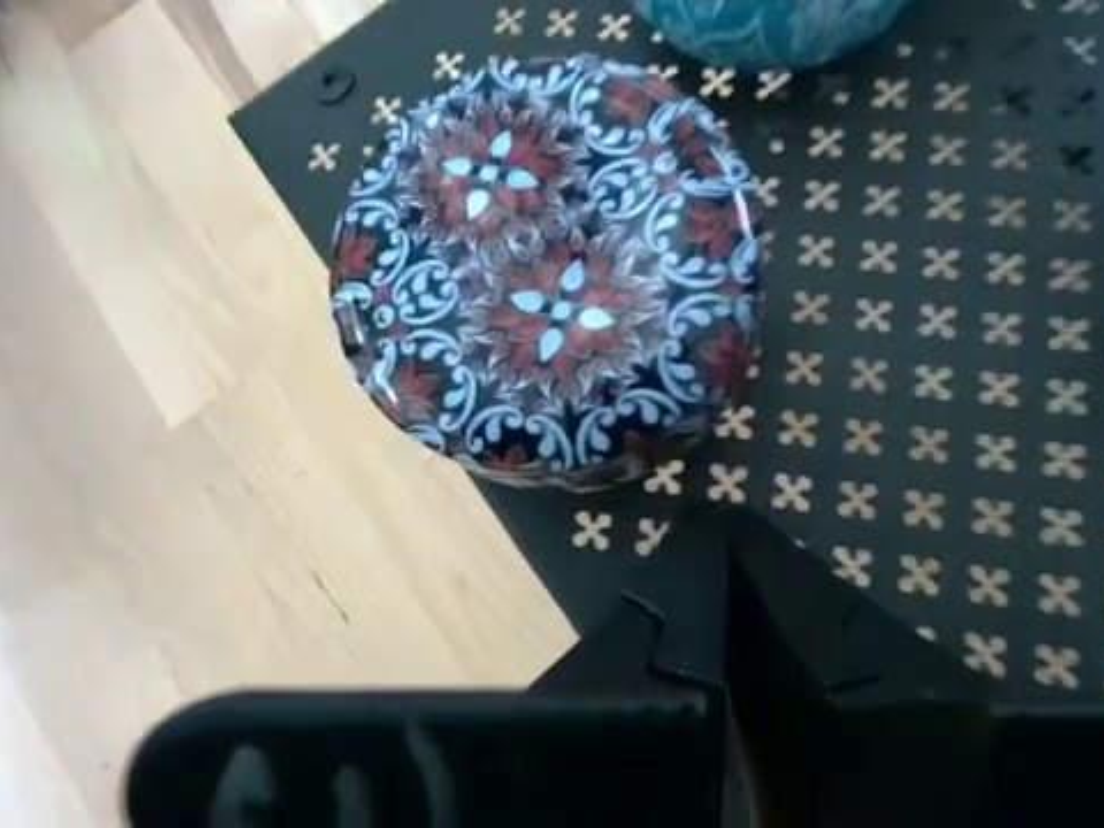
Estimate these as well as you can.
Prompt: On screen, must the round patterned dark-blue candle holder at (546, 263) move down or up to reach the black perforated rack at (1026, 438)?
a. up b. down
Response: b

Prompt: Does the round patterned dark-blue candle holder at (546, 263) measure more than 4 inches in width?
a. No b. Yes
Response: a

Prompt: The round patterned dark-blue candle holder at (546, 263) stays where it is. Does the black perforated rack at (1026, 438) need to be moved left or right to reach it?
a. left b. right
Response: a

